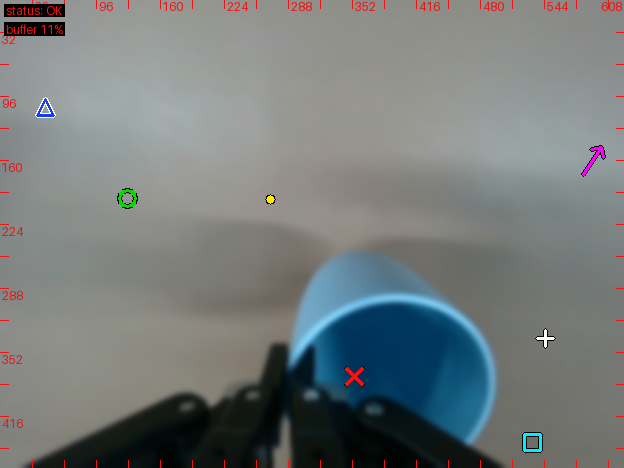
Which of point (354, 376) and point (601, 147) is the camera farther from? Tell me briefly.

Point (601, 147) is more distant.

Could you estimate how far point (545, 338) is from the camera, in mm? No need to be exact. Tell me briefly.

I'd estimate 312 mm.

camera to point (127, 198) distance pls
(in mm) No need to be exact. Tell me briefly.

Close to 281 mm.

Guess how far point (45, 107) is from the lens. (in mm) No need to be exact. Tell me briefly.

Looks like 265 mm.

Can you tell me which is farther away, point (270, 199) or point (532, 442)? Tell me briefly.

The farther one is point (532, 442).

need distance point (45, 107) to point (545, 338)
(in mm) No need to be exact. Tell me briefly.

Somewhere around 424 mm.

